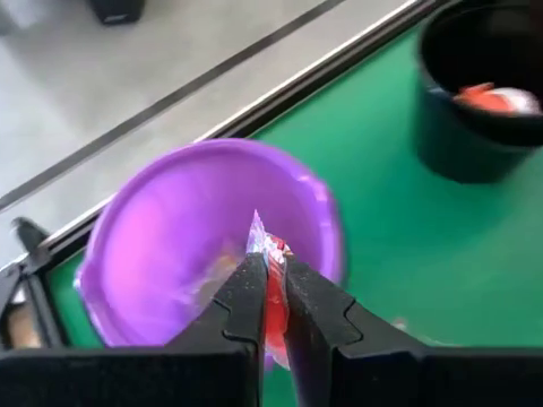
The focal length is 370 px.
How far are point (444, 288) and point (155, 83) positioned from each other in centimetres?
175.8

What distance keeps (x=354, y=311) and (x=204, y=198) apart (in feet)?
0.82

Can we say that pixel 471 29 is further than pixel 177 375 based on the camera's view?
Yes

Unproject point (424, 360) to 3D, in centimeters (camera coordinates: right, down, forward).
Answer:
(1.5, 1.6, 3.8)

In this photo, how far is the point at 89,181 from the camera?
1.52 metres

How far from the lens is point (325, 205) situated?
0.23 m

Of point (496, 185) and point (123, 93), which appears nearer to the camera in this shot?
point (496, 185)

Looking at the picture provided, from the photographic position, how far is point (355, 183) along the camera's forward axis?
1.304 feet

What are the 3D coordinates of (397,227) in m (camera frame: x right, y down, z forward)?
(0.122, 0.024, 0.368)

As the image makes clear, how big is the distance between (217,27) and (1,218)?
1418 millimetres

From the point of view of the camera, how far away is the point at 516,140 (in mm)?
293

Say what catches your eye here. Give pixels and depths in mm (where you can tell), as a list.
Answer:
- purple cup [158,242]: 302 mm
- candy [269,251]

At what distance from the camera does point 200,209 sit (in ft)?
1.04

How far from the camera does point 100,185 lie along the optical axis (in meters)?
1.50

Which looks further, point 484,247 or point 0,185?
point 0,185

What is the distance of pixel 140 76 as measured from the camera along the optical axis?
182.3 cm

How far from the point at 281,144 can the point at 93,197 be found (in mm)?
1282

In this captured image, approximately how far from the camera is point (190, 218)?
0.32 metres
